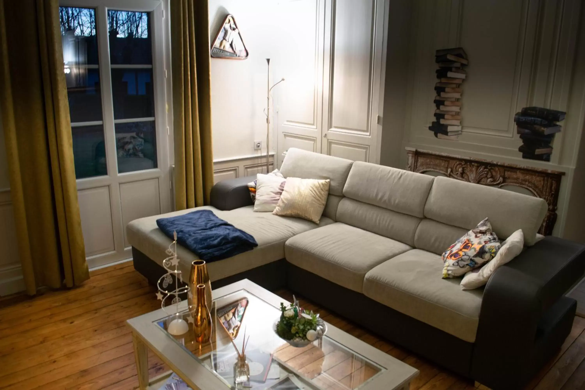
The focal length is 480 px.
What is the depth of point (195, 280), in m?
2.164
